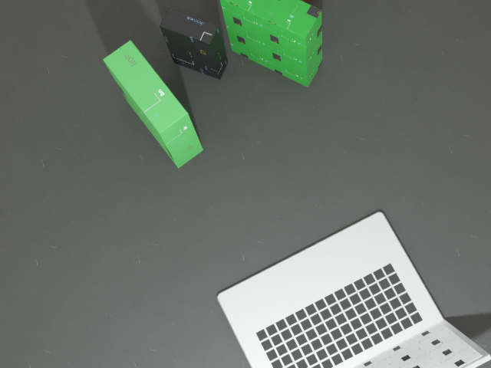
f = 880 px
1. How much distance separates the camera from point (353, 119)? (Unit: feet)
5
2. Tell me the distance from the viewpoint to the box @ (194, 43). (Unit: feet)
5
3. If I'm looking through this camera, how far away is the laptop @ (345, 309)? (Unit: feet)
5
